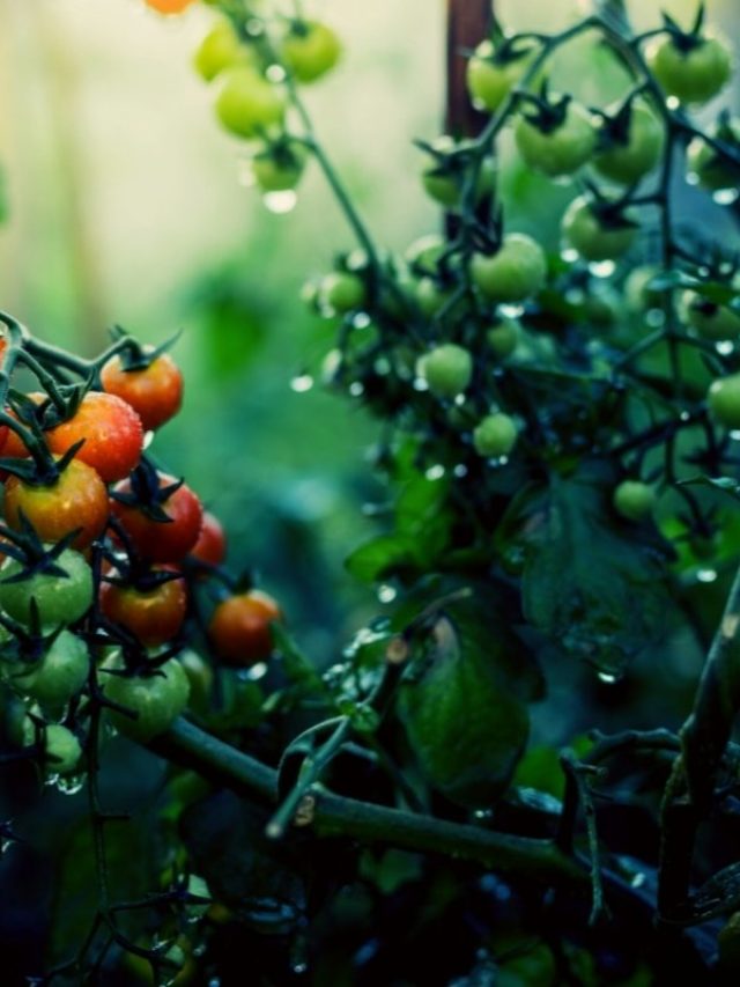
The distance between the lens and the thick branch @ column 371, row 817 is 0.626 m.
In this image, the depth of the green leaf @ column 593, row 573 is roughly 0.681 m.
Of the green tomato @ column 690, row 66 and the ripening tomato @ column 102, row 435, the one farther from the camera is the green tomato.
Between the spot at column 263, row 31 and the spot at column 56, row 427, the one that comes first in depth is the spot at column 56, row 427.
In this image, the depth of the tomato calyx @ column 148, row 493 is roughly 0.634 m.
The distance between the lens and the spot at column 493, row 662 is 0.672 m.
From where the picture was taken, the spot at column 103, row 466 is about 0.589 m away.
